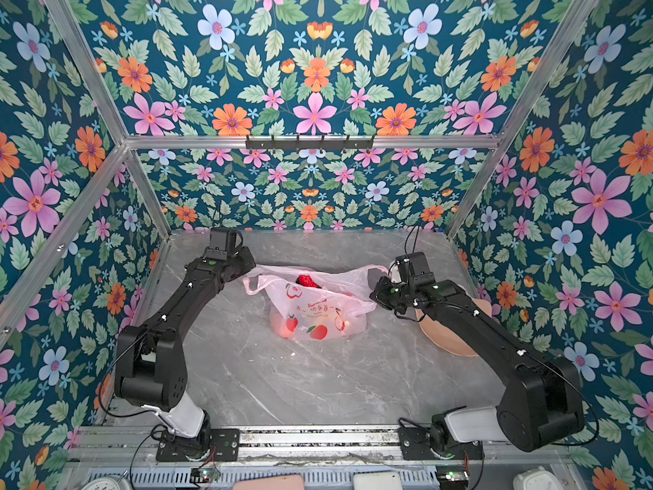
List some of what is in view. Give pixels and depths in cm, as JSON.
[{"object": "black hook rail", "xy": [298, 144], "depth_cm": 93.9}]
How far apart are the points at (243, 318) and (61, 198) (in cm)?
58.9
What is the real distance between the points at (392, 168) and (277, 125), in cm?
42.7
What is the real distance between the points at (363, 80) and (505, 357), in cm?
74.8
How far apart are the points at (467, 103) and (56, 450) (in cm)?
141.7
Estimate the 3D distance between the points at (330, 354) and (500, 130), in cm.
87.3
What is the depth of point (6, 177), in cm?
59.0
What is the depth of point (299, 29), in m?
0.729
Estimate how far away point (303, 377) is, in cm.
86.9
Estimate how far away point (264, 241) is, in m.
1.230
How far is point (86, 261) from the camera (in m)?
0.817
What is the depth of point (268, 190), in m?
1.123
